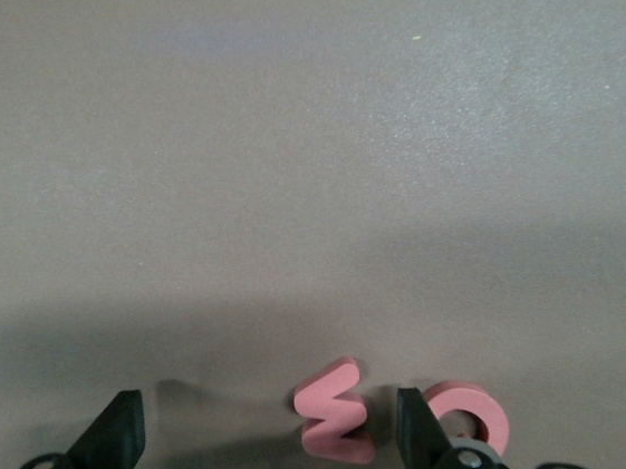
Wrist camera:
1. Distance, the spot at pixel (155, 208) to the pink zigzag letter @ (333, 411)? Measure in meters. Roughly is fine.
About 0.10 m, straight-line.
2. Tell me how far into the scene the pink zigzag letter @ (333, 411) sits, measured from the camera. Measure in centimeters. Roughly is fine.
I'd estimate 15 cm.
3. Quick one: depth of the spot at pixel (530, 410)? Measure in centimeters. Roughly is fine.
Maybe 16 cm.
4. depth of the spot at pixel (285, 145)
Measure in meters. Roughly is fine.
It's about 0.15 m away.
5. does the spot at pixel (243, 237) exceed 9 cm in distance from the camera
Yes.
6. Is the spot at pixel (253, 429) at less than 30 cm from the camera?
Yes.
